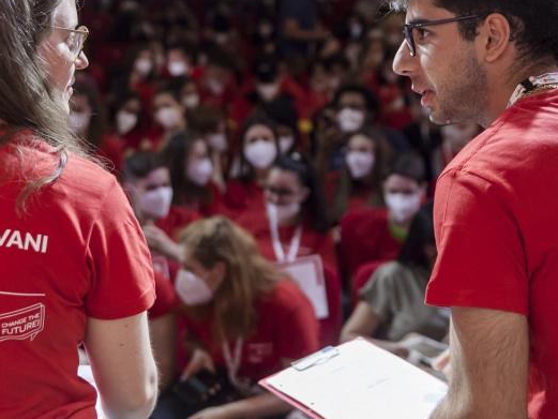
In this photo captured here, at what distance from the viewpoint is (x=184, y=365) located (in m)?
3.81

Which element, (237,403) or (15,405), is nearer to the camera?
(15,405)

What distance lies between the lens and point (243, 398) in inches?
143

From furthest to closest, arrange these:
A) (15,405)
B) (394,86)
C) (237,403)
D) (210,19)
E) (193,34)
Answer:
(210,19) > (193,34) > (394,86) > (237,403) > (15,405)

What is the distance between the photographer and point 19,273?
1.27 metres

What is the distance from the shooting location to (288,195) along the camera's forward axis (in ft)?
15.5

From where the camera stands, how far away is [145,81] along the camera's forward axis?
912 centimetres

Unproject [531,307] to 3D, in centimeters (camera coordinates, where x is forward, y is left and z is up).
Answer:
(132, -37, -14)

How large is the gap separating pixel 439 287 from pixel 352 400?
1.78ft

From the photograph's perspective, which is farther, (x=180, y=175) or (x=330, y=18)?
(x=330, y=18)

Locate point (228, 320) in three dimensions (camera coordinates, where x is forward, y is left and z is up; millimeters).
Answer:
(3621, 199, -440)

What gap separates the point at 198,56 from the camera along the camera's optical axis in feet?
35.4

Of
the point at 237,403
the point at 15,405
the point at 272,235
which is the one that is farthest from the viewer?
the point at 272,235

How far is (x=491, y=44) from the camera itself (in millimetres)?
1452

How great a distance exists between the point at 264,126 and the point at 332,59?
13.5 feet

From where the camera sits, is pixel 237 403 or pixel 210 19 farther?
pixel 210 19

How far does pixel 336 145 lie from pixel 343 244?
4.84ft

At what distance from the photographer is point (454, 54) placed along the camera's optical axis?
1473 millimetres

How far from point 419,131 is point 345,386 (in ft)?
17.1

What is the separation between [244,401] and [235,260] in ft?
1.78

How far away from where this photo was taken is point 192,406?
143 inches

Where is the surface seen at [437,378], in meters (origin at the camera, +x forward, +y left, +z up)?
(1.85, -0.32, -0.34)

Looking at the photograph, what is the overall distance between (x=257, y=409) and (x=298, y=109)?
5198 mm
